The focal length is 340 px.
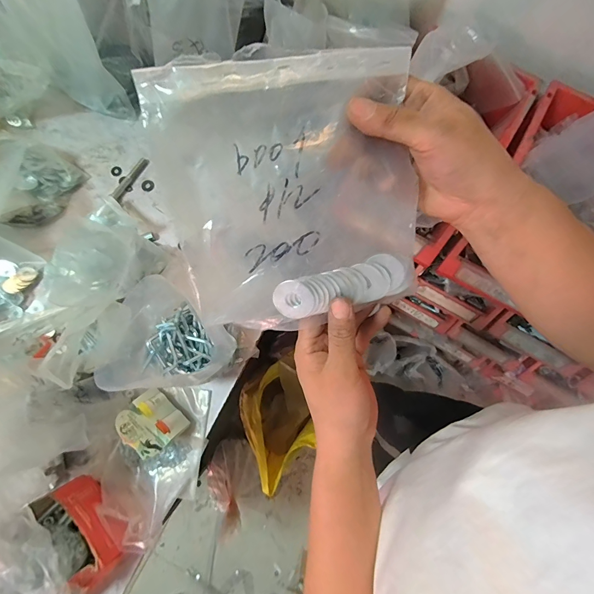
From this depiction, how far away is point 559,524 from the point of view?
0.642ft

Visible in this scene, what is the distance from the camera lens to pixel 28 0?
2.035ft

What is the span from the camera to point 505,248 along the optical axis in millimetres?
273

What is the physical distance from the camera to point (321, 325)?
301mm

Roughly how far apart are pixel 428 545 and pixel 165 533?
153.8 cm

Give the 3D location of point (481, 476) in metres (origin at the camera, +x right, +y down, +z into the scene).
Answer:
(0.135, 0.132, 0.247)

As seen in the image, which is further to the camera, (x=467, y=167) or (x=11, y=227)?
(x=11, y=227)

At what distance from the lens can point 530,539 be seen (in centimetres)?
20.2

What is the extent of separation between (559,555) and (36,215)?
2.975ft

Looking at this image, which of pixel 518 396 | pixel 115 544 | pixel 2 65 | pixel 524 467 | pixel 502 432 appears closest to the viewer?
pixel 524 467

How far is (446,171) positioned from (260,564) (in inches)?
64.82

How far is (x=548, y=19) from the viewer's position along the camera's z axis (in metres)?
0.549

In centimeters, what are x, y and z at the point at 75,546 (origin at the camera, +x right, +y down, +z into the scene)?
(-36.8, 41.3, 55.5)

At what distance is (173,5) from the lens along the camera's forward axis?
578 mm

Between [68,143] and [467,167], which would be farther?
[68,143]

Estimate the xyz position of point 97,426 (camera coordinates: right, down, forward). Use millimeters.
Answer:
(-356, 232, 598)

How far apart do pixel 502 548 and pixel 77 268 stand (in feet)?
2.326

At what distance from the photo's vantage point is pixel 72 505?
0.517 meters

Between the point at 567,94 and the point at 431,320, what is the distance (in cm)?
60.8

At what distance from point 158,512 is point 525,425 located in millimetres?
577

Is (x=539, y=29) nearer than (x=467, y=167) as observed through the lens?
No

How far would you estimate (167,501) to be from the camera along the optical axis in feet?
1.897

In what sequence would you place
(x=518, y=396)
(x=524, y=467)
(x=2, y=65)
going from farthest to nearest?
(x=518, y=396)
(x=2, y=65)
(x=524, y=467)
